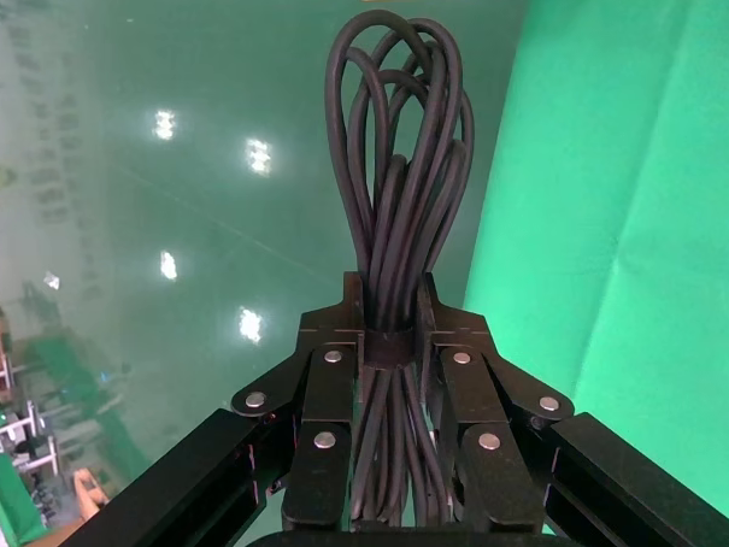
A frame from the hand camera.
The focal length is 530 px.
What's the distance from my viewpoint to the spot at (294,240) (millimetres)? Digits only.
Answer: 624
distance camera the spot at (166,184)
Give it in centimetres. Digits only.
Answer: 79.9
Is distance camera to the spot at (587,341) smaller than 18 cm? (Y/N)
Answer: N
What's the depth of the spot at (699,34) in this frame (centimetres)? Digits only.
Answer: 32.3
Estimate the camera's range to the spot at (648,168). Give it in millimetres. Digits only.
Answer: 359
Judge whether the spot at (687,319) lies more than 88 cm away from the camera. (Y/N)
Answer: N
